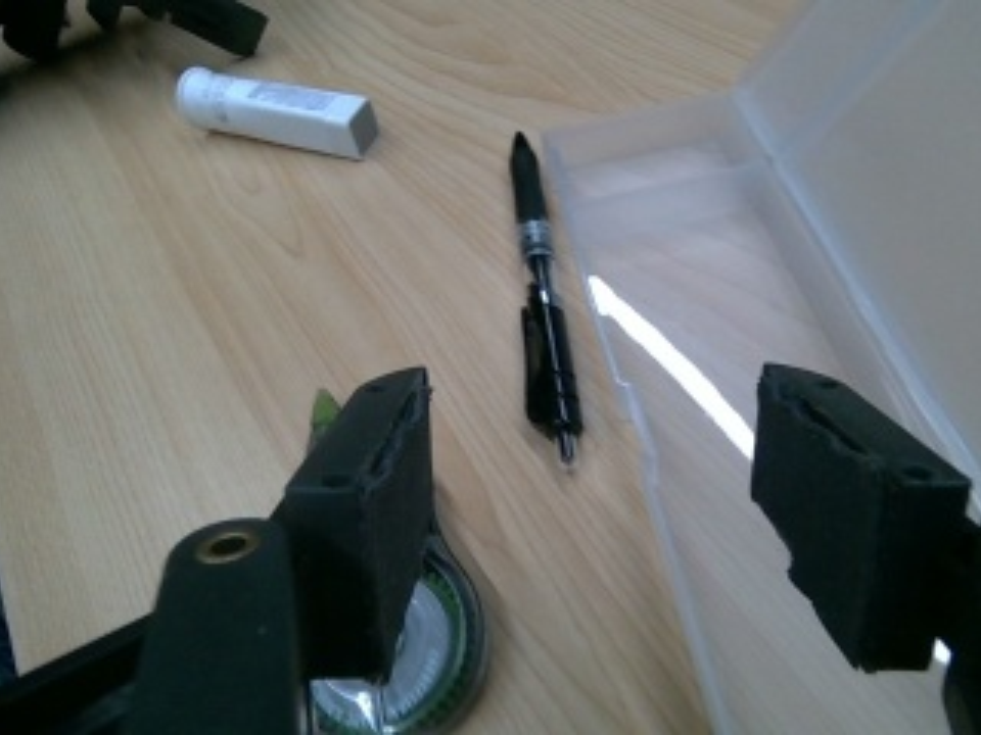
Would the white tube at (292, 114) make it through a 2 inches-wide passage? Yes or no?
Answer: Yes
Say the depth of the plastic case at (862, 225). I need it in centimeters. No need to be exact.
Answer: 20 centimeters
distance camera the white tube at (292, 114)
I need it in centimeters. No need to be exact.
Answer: 27 centimeters
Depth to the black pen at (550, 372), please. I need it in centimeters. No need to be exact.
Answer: 20 centimeters
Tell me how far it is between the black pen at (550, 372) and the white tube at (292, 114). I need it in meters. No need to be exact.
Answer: 0.17 meters
